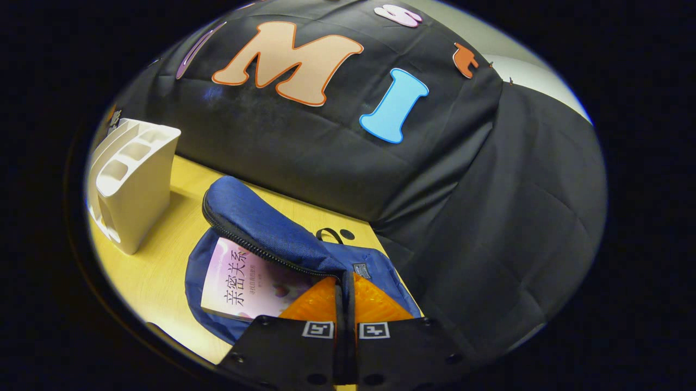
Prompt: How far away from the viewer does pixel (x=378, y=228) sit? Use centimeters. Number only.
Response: 74.5

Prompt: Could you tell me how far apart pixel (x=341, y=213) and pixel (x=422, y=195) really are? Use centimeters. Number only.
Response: 35.0

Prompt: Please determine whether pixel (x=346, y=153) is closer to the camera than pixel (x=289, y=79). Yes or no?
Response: No.

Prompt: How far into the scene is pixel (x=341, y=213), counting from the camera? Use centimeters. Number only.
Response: 66.9

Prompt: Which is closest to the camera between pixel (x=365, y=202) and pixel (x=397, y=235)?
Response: pixel (x=365, y=202)

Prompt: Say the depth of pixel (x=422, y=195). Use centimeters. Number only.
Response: 69.1

